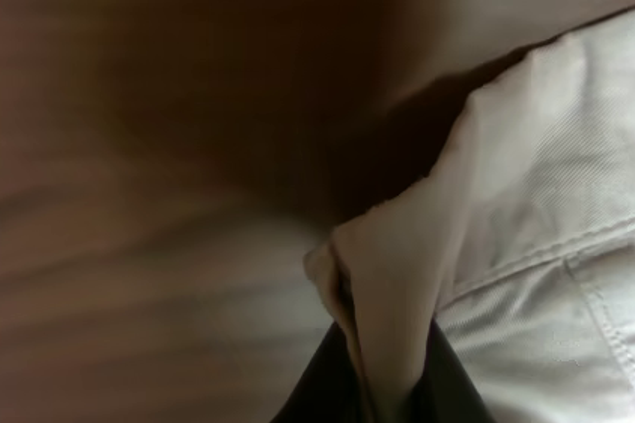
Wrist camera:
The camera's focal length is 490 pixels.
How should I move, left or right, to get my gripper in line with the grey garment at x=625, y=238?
Easy: right.
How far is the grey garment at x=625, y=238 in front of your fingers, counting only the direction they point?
It's 16 mm.
